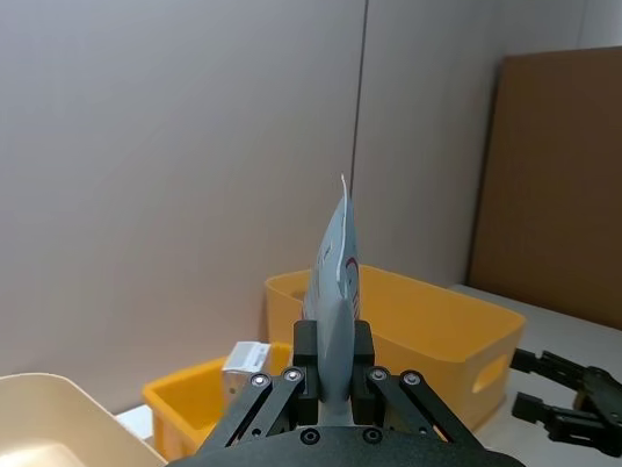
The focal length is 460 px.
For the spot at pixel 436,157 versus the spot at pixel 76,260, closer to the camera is the spot at pixel 76,260.
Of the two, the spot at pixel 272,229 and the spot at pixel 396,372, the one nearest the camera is the spot at pixel 396,372.
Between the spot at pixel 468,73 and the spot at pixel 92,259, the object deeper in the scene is the spot at pixel 468,73.
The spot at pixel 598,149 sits 33 inches from the camera.
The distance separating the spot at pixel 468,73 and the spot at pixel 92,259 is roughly 30 inches.
